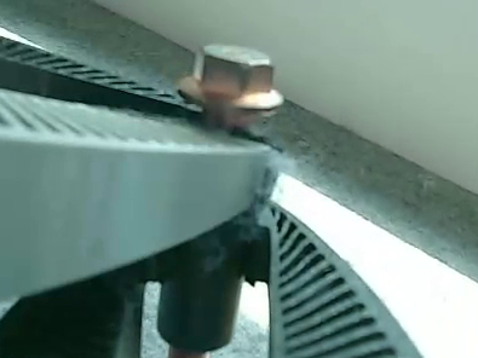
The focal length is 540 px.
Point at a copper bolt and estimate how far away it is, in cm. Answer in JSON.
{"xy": [230, 82], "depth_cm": 10.3}
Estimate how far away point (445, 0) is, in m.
0.44
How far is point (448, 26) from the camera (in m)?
0.45
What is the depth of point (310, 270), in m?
0.10
